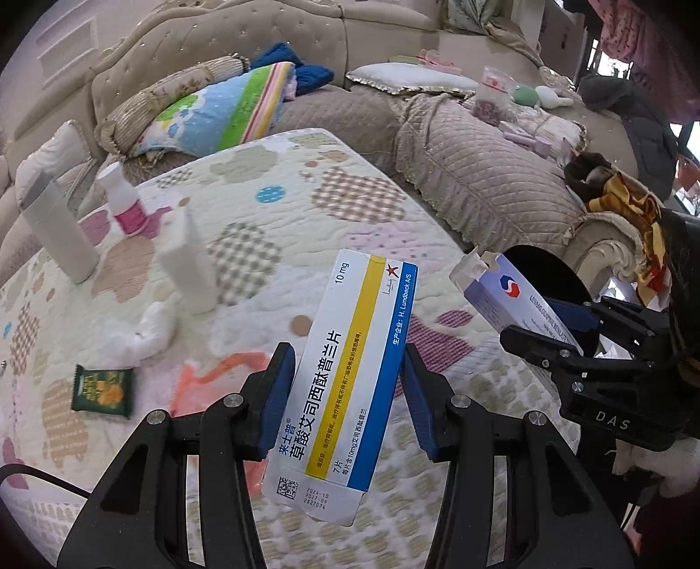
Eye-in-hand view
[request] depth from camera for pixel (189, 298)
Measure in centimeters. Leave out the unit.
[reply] 21.2
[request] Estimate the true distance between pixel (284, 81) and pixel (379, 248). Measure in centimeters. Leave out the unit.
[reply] 96.1
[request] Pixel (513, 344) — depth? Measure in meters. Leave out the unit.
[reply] 0.142
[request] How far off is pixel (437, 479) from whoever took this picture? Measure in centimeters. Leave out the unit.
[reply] 15.9
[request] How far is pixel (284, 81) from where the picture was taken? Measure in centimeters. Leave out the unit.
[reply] 81.2
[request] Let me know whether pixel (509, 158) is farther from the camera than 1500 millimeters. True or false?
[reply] false
